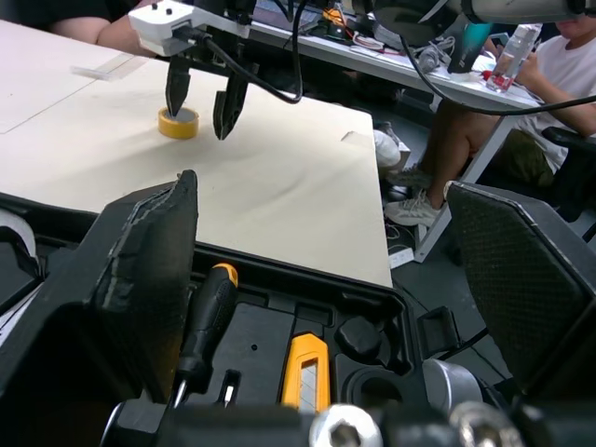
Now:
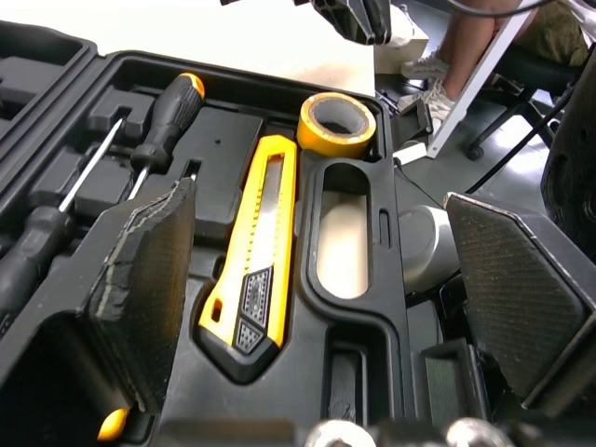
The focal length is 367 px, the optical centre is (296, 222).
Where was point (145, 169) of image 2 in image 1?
[183, 383]
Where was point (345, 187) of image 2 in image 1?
[376, 393]
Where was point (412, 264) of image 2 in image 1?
hidden
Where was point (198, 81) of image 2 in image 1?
[234, 271]
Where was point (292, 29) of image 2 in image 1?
[309, 192]
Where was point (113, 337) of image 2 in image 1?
on the gripper
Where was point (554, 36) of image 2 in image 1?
[522, 160]
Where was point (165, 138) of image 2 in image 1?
[204, 345]
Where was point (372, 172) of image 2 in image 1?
[404, 386]
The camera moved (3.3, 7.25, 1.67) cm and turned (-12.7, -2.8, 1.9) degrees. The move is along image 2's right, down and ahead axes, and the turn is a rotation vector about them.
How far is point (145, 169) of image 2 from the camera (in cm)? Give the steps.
In image 1: (183, 383)
Lens distortion: small
With the camera's turn undone = (183, 383) rotated by (12.7, 2.8, -1.9) degrees = (213, 295)
Parallax in y = 295 - 169 = 126 px
Pixels from centre = 295 - 222 = 73 px
Depth = (focal length · move down - pixels from centre · move ahead) / parallax = (367 · 7.25 - 73 · 1.67) / 126 = (2660.75 - 121.91) / 126 = 2538.84 / 126 = 20.1 cm
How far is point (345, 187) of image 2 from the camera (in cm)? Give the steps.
In image 1: (376, 393)
Lens distortion: small
With the camera's turn undone = (376, 393) rotated by (12.7, 2.8, -1.9) degrees = (393, 300)
Parallax in y = 300 - 187 = 113 px
Pixels from centre = 300 - 222 = 78 px
Depth = (focal length · move down - pixels from centre · move ahead) / parallax = (367 · 7.25 - 78 · 1.67) / 113 = (2660.75 - 130.26) / 113 = 2530.49 / 113 = 22.4 cm
